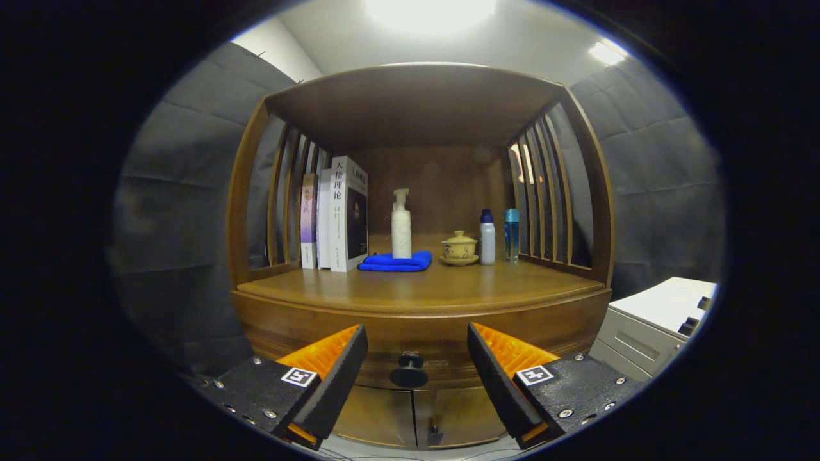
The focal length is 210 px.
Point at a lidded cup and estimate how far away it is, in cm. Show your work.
Location: (459, 246)
Opposite edges: (443, 248), (476, 248)
Span in pixels = 476 − 443 = 33 px
True span ≈ 7.2 cm
Depth = focal length × true span ÷ span in pixels = 210 × 7.2 ÷ 33 = 45.8 cm
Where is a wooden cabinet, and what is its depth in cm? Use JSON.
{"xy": [243, 211], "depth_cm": 24.0}
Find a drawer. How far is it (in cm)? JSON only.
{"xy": [416, 333], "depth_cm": 19.6}
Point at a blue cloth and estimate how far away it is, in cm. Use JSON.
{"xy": [395, 262], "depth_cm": 40.6}
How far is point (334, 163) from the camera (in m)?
0.385
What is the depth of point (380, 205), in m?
0.558
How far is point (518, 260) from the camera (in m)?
0.472
